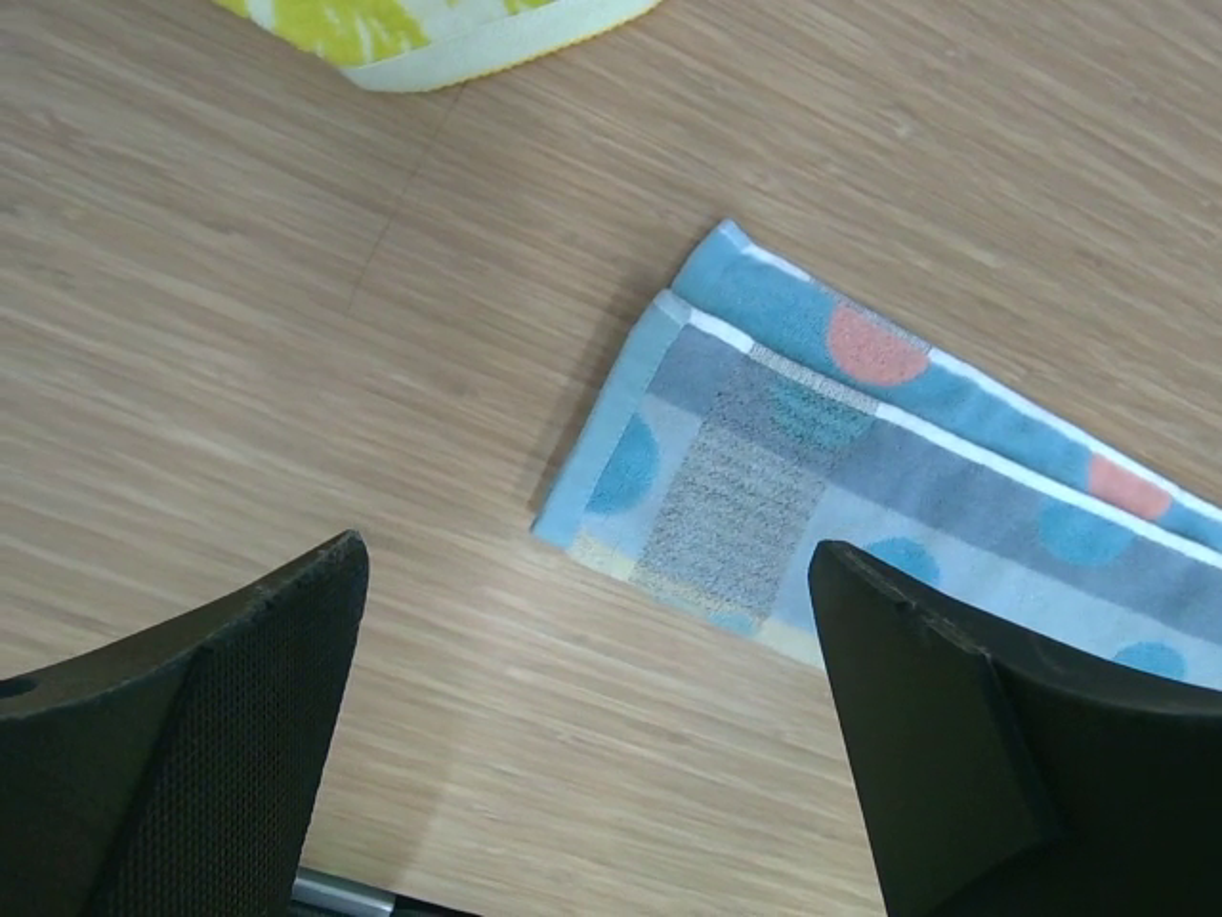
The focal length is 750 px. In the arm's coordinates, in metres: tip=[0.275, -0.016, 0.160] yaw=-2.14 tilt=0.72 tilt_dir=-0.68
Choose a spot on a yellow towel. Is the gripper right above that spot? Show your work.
Yellow towel: at (392, 46)
Spot straight below the gripper: (563, 446)
Error right in the image ≈ -0.058 m
Error up in the image ≈ 0.140 m
Image right, in the arm's axes = (cos(yaw), sin(yaw)) = (cos(-2.14), sin(-2.14)) = (-0.539, -0.842)
Image up, in the arm's axes = (-sin(yaw), cos(yaw)) = (0.842, -0.539)
Move = error right · image right + error up · image up = -0.058 · (-0.539, -0.842) + 0.140 · (0.842, -0.539) = (0.149, -0.027) m
New position = tip + move = (0.275, -0.016) + (0.149, -0.027) = (0.424, -0.043) m
Length of the move = √(0.149² + (-0.027)²) = 0.151 m
Lined up (within 0.02 m)? 0.151 ≥ 0.02, so no
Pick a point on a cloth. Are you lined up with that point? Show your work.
Cloth: at (770, 421)
Spot straight below the gripper: (563, 446)
Error right in the image ≈ 0.082 m
Error up in the image ≈ 0.010 m
Image right, in the arm's axes = (cos(yaw), sin(yaw)) = (cos(-2.14), sin(-2.14)) = (-0.539, -0.842)
Image up, in the arm's axes = (-sin(yaw), cos(yaw)) = (0.842, -0.539)
Move = error right · image right + error up · image up = 0.082 · (-0.539, -0.842) + 0.010 · (0.842, -0.539) = (-0.036, -0.074) m
New position = tip + move = (0.275, -0.016) + (-0.036, -0.074) = (0.239, -0.090) m
Length of the move = √((-0.036)² + (-0.074)²) = 0.082 m
Lined up (within 0.02 m)? 0.082 ≥ 0.02, so no
